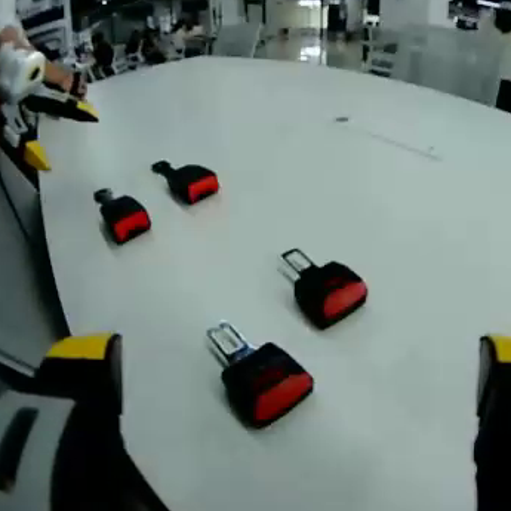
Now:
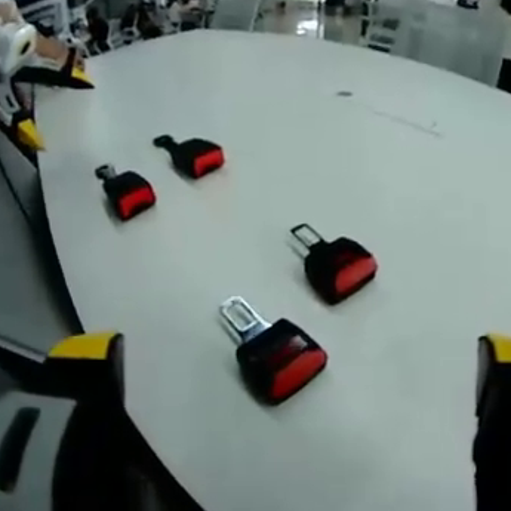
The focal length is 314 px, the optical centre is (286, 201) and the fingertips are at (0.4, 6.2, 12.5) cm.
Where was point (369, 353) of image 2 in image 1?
[360, 375]
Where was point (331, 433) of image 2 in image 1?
[319, 455]
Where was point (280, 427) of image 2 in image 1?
[265, 450]
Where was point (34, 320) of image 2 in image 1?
[29, 337]
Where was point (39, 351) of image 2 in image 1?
[32, 367]
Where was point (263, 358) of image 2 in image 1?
[249, 382]
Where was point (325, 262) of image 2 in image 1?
[314, 287]
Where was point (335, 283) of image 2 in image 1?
[324, 307]
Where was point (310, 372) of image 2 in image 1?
[296, 396]
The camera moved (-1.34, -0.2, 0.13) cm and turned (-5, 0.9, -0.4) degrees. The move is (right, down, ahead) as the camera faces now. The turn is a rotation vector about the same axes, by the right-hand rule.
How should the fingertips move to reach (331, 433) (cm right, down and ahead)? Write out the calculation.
In image 1: (319, 455)
Lens distortion: too large to triangulate
Depth by eye ≈ 16.5 cm
Right of the camera ≈ 2.9 cm
Down from the camera ≈ 15.3 cm
Offset = (right, down, depth) − fingertips = (2.9, 15.3, 16.5) − (0.4, 6.2, 12.5) = (2.5, 9.1, 4.0) cm
Between the fingers? no
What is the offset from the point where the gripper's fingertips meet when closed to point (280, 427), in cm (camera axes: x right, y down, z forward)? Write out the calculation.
In image 1: (265, 450)
Lens distortion: too large to triangulate
Depth by eye ≈ 16.9 cm
Right of the camera ≈ -0.4 cm
Down from the camera ≈ 15.0 cm
Offset = (right, down, depth) − fingertips = (-0.4, 15.0, 16.9) − (0.4, 6.2, 12.5) = (-0.8, 8.8, 4.4) cm
Between the fingers? no
